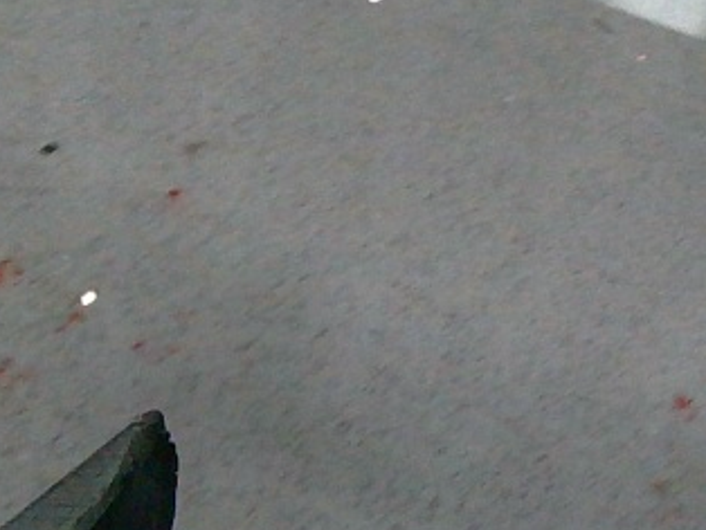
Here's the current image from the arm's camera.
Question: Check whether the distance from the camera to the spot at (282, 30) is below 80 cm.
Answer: Yes.

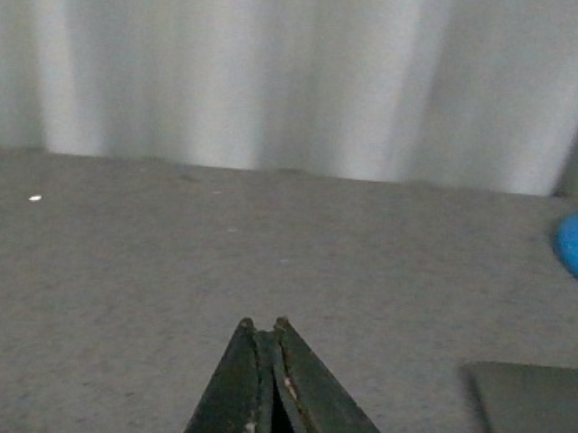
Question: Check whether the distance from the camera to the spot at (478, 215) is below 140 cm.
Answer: Yes.

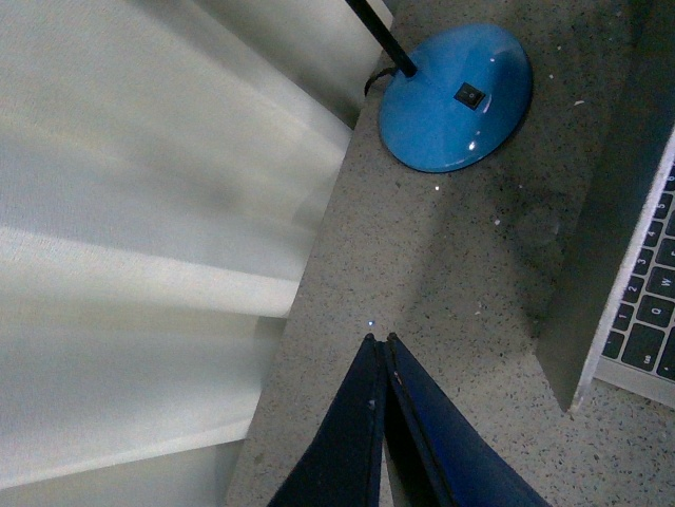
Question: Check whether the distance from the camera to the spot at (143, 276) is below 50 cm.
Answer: Yes.

